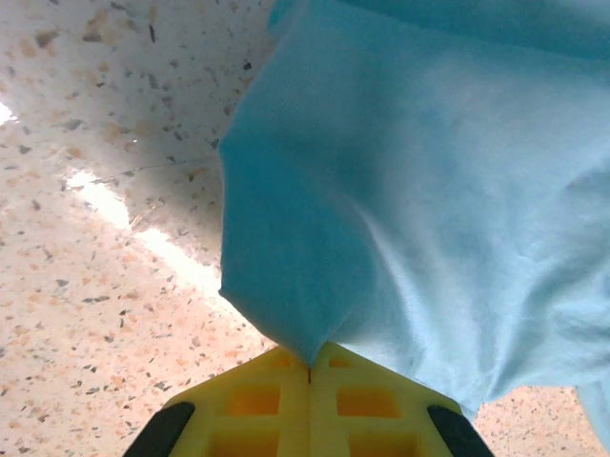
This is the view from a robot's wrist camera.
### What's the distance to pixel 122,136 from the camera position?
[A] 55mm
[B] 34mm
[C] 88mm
C

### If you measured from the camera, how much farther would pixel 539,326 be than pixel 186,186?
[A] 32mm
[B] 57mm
B

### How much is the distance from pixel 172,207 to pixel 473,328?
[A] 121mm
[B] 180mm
A

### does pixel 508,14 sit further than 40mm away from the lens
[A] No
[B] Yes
B

